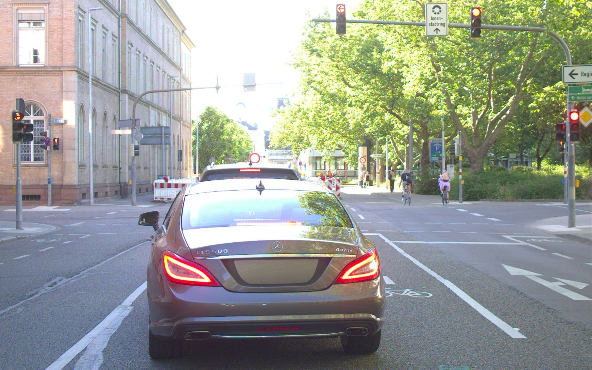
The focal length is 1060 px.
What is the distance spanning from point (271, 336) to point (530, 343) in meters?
3.03

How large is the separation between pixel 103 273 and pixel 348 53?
58323 millimetres

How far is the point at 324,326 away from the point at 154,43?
6071cm

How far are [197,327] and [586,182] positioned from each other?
4482 cm

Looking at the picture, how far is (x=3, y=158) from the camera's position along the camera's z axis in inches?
1821

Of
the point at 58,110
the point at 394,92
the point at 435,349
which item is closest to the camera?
the point at 435,349

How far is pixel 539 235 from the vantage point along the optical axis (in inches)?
1030

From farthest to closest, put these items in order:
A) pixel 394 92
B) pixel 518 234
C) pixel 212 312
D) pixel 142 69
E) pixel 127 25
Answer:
1. pixel 394 92
2. pixel 142 69
3. pixel 127 25
4. pixel 518 234
5. pixel 212 312

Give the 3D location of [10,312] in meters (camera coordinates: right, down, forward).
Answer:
(-3.17, 1.46, 11.84)

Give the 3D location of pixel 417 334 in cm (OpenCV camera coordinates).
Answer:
(115, 143, 990)

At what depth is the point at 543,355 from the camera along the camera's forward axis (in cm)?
878

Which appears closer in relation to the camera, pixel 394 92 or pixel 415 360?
pixel 415 360

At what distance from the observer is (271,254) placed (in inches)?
297

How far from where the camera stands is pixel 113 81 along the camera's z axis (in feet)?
173

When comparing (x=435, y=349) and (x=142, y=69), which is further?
(x=142, y=69)

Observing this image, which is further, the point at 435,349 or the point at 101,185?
the point at 101,185

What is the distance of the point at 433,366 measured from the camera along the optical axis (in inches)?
326

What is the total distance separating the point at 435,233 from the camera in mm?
25646

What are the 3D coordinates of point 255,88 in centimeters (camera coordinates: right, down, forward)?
(-183, -433, 4985)

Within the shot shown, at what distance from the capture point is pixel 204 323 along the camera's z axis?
291 inches

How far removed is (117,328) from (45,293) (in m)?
3.57

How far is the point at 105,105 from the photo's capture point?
5161 cm

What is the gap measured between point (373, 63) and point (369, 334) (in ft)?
201
